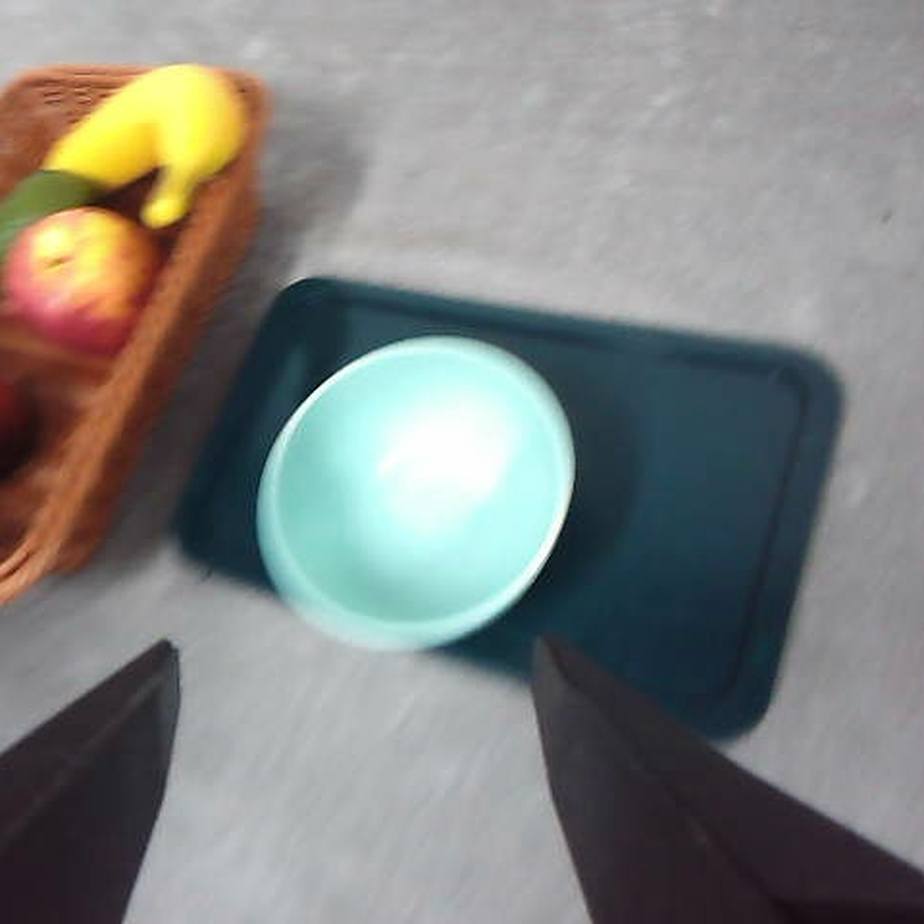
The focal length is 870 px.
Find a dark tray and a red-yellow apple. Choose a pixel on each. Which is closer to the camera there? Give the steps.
Dark tray: at (732, 520), depth ≈ 34.1 cm
Red-yellow apple: at (77, 276), depth ≈ 41.8 cm
Depths: 34.1 < 41.8
Closer: dark tray
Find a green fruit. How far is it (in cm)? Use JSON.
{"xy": [25, 208], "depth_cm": 45.5}
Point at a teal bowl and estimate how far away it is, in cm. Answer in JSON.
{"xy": [416, 487], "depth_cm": 38.8}
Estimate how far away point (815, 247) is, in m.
0.379
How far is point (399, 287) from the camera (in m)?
0.437
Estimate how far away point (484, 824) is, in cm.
32.9
